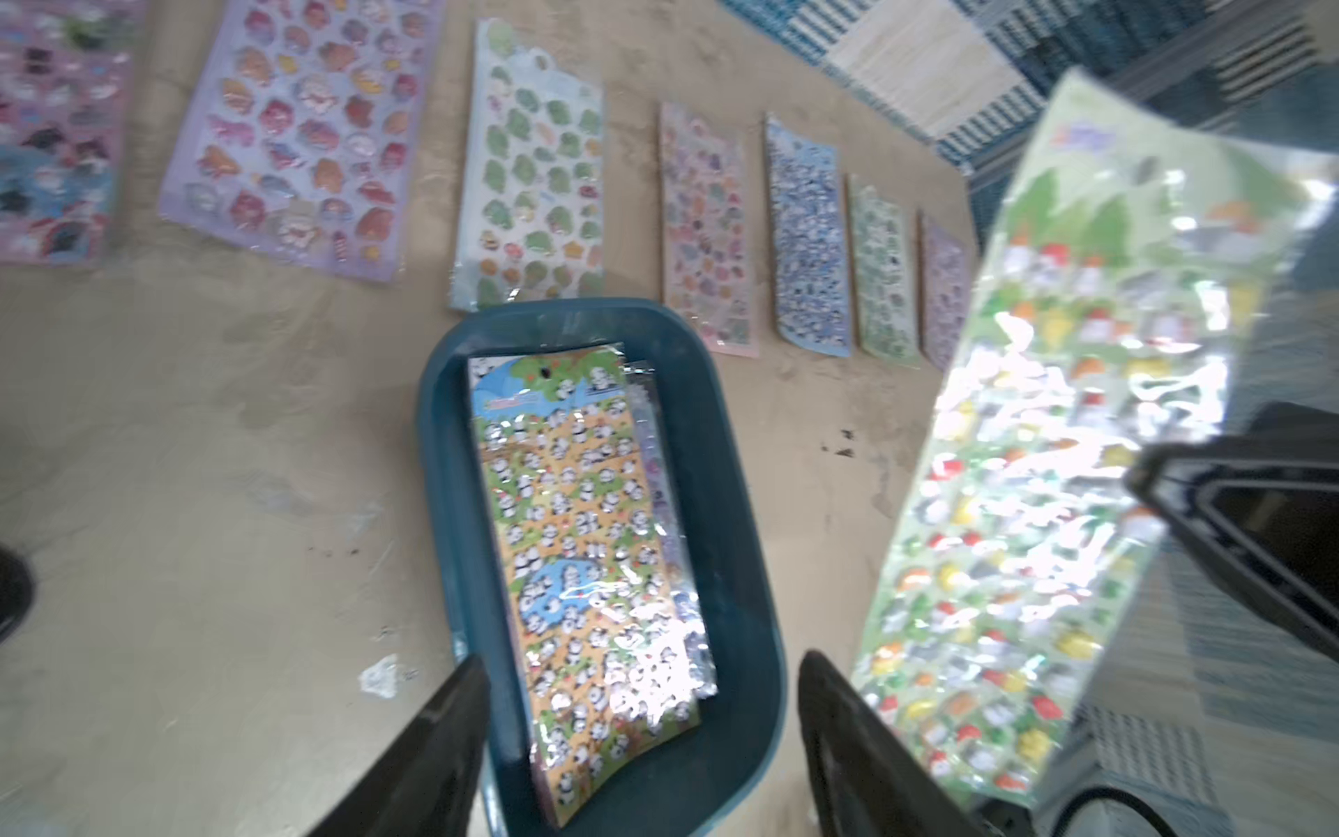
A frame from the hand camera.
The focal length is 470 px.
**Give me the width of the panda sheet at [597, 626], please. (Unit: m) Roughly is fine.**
roughly 0.09 m

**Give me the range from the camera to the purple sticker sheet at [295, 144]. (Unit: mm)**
roughly 239 mm

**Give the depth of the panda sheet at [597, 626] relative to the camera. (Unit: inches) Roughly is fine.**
roughly 10 in

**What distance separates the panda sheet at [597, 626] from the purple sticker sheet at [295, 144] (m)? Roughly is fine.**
roughly 0.29 m

